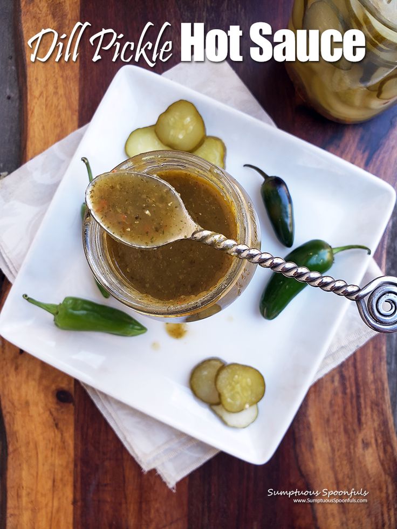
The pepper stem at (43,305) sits 38 cm from the camera.
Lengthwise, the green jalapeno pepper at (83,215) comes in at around 7 cm.
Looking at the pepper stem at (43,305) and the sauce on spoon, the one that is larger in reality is the sauce on spoon.
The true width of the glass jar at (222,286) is 7 cm.
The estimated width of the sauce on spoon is 3 cm.
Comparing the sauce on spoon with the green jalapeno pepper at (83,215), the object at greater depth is the green jalapeno pepper.
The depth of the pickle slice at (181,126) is 38 cm.
